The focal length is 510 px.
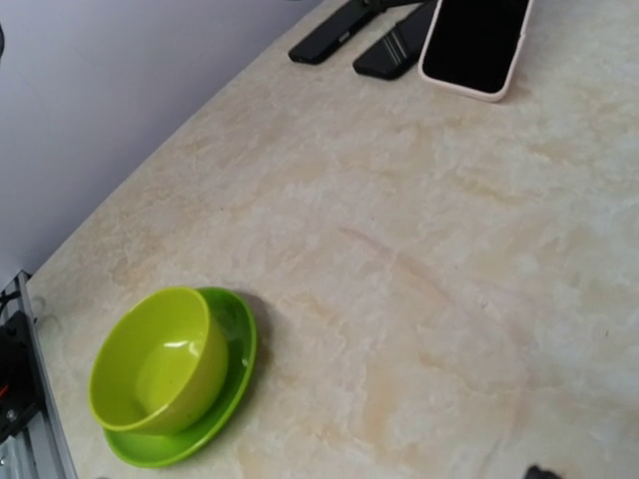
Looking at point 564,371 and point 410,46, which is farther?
point 410,46

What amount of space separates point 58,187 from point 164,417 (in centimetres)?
51.3

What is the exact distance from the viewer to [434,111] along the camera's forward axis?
0.442 m

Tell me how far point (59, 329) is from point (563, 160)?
52.6 centimetres

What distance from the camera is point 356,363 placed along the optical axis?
31.6cm

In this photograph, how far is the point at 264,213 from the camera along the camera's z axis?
47.1 cm

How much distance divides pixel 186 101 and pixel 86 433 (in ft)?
1.698

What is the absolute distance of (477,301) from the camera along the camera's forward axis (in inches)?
11.81

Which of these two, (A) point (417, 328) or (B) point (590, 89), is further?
(B) point (590, 89)

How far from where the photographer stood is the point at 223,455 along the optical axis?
12.53 inches

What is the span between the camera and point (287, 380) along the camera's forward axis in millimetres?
334

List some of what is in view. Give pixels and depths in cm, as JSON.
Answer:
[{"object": "green plate", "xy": [228, 385], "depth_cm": 34.6}]

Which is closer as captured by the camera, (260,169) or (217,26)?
(260,169)

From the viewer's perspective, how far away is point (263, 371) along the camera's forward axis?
349mm

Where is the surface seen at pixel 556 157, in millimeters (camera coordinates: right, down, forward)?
(172, -59, 339)

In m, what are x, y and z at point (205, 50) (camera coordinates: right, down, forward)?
(-0.167, -0.289, 0.740)

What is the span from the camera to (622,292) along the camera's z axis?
0.835 feet

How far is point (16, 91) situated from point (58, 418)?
0.438 m
